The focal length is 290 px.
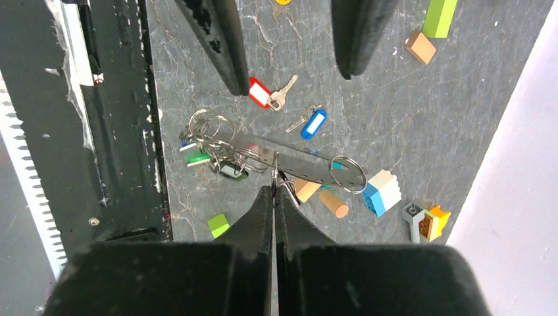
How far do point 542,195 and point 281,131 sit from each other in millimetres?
607

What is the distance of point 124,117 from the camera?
296 mm

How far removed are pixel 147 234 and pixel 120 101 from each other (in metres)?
0.17

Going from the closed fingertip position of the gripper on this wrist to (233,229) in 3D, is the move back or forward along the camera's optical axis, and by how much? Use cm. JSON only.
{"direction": "back", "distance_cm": 5.9}

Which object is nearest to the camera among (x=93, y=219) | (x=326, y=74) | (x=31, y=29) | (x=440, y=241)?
(x=31, y=29)

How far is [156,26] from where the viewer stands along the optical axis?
27.4cm

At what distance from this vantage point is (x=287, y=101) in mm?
372

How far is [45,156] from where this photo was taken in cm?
27.9

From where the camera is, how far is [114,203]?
1.086 feet

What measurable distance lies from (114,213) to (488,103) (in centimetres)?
69.3

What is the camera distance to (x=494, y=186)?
68.0 centimetres

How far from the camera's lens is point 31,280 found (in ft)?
1.07

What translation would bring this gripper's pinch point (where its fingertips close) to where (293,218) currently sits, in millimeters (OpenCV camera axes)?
(7, 4, -50)

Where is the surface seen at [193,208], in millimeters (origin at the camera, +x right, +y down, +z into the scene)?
(-113, 66, 382)

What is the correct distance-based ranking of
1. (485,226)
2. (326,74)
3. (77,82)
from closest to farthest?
(77,82) < (326,74) < (485,226)

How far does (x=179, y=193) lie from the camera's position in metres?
0.36

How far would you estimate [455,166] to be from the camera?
2.055 ft

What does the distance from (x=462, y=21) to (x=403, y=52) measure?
124 millimetres

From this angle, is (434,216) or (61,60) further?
(434,216)

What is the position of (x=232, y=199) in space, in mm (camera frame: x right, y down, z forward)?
(-64, 57, 403)

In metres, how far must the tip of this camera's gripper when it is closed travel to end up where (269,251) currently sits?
0.08

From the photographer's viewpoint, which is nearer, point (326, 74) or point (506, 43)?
point (326, 74)

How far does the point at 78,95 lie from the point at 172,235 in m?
0.21

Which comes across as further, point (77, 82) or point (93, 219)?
point (93, 219)

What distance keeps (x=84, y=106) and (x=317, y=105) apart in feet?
0.90

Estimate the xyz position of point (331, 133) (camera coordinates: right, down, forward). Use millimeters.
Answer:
(81, -39, 429)

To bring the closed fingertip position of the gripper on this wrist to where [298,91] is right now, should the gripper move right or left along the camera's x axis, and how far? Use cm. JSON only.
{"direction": "right", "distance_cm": 2.9}
